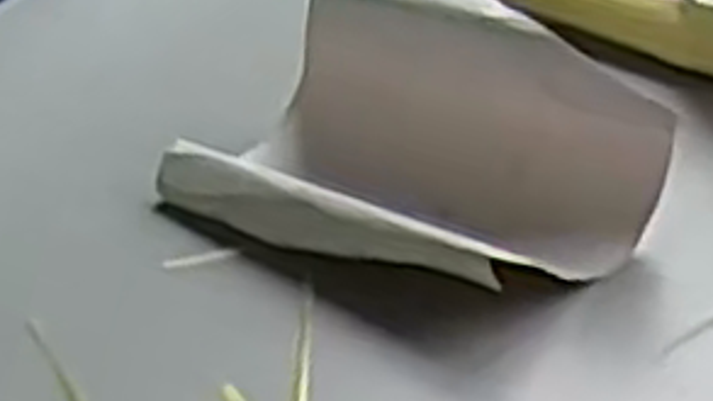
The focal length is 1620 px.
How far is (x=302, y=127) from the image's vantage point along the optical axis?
1.564 feet

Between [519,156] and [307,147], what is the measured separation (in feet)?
0.237

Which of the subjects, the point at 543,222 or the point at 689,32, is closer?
the point at 543,222

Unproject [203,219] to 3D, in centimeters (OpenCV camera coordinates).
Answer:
(-4.2, 0.5, 44.8)

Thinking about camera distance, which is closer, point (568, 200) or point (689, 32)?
point (568, 200)

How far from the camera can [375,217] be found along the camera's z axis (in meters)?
0.413

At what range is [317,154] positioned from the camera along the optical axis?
0.474 m

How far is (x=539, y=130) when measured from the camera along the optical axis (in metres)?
0.428

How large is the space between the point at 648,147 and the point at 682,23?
0.092 m

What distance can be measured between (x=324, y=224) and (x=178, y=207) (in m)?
0.051

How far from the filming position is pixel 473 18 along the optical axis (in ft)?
1.405

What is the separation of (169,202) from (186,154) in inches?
0.57

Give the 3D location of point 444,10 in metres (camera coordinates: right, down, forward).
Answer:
(0.023, -0.051, 0.432)

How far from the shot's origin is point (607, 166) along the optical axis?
42.5 cm

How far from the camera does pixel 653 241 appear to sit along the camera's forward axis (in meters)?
0.436

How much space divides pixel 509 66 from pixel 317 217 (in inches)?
2.54

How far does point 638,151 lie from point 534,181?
0.030m

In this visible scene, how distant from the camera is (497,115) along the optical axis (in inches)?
17.06

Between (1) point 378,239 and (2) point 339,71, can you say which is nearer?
(1) point 378,239

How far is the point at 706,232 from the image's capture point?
1.438ft

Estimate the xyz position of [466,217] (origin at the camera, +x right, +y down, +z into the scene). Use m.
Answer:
(0.030, 0.005, 0.450)
